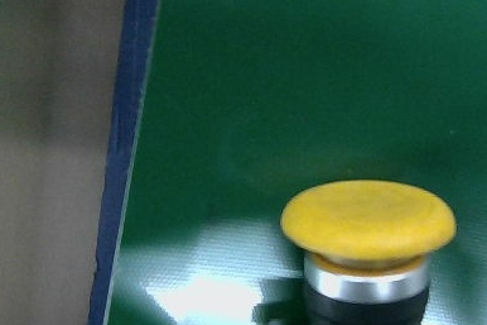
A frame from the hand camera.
<question>What is the real-world size of the yellow-capped button near x=358, y=223 at its longest? A rough figure will do.</question>
<answer>40 millimetres</answer>
<question>Let me know the depth of the yellow-capped button near x=358, y=223. A rough figure will do.</question>
<answer>132 millimetres</answer>
